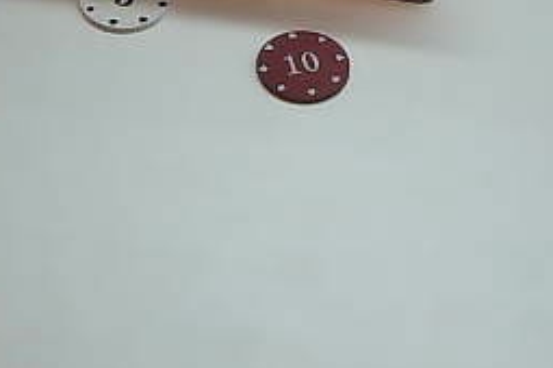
How wide is the red chip at (302, 66), for grasping purposes in centimetres? Roughly is fine. -> 4cm.
